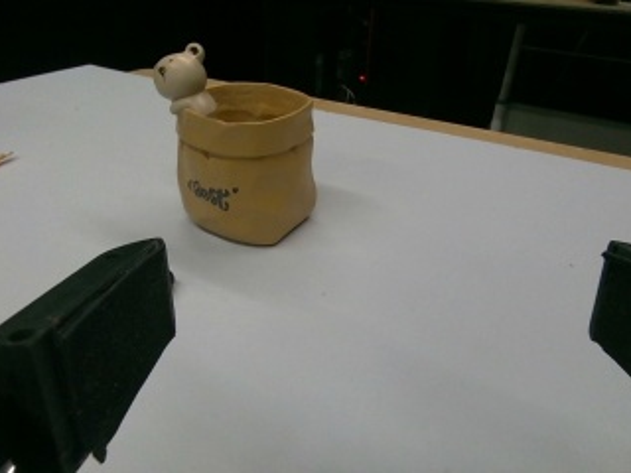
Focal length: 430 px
By my estimate, the tan sack-shaped cup is 8.9 in from the camera.
From the image, the width of the tan sack-shaped cup is estimated at 3.0 in.
